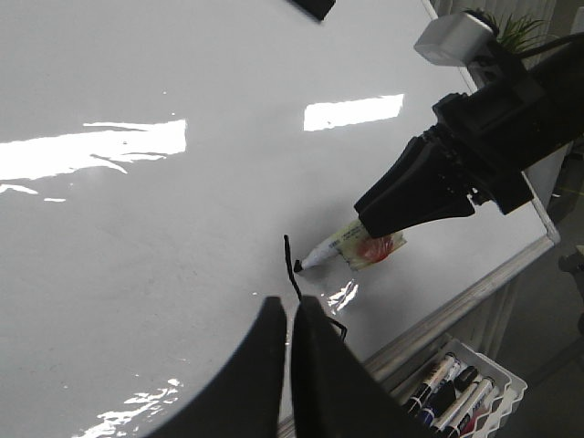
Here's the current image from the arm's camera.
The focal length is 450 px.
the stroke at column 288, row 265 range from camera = 0.332 metres
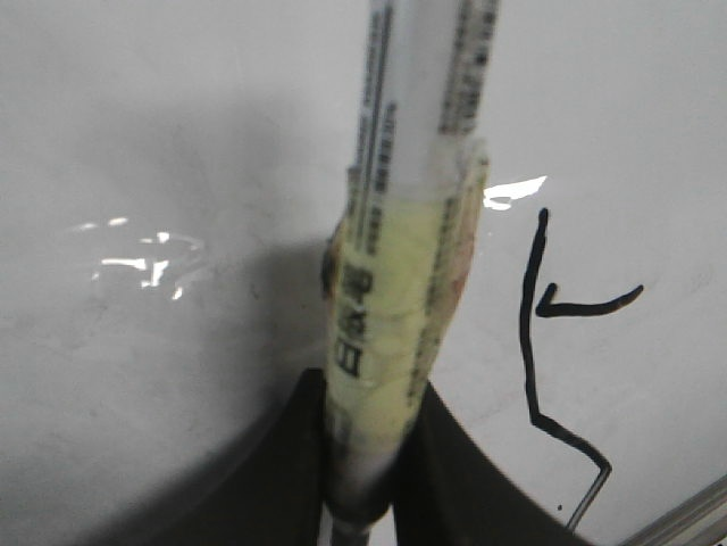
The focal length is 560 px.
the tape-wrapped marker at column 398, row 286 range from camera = 0.069 metres
